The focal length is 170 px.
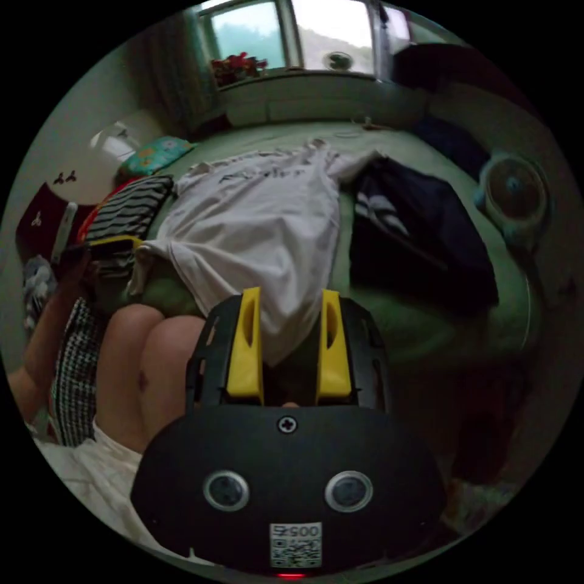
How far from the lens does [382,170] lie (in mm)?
279

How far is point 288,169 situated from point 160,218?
495 millimetres

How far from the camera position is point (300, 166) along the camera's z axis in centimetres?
48.4

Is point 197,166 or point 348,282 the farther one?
point 197,166

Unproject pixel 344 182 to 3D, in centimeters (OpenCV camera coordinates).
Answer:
(13.7, -31.1, 40.1)

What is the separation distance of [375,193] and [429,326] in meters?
0.274

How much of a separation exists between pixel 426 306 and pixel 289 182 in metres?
0.468

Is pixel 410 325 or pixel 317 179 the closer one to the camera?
pixel 410 325

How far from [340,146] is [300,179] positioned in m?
0.412

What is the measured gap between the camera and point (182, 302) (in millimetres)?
331

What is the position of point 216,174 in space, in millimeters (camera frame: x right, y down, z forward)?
(-310, -481, 542)

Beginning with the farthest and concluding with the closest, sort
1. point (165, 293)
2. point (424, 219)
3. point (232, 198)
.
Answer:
point (232, 198), point (165, 293), point (424, 219)

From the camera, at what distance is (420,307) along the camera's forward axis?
25.8 cm

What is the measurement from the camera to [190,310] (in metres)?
0.320

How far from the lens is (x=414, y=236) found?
0.793 feet

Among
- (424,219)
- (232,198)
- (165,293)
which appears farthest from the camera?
(232,198)

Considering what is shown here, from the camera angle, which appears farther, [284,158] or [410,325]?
[284,158]

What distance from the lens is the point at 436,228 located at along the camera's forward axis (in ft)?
0.751

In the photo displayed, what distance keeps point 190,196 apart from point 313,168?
0.446 meters

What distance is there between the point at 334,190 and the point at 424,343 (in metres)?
0.409

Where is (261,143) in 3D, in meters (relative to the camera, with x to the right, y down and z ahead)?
(-0.181, -0.827, 0.705)

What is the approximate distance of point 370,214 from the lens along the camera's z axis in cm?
27.7

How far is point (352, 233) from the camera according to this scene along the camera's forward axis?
0.314 m
